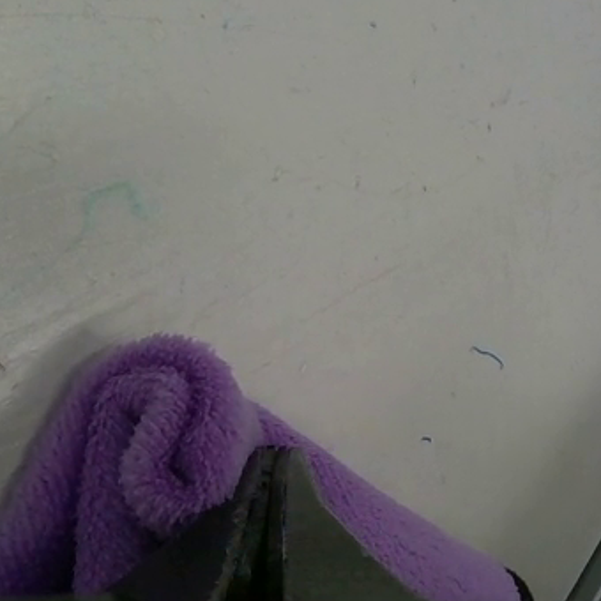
**Question:** What's the fingertip-to-target distance if the target is the purple towel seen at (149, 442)? Use m.
**Answer:** 0.034 m

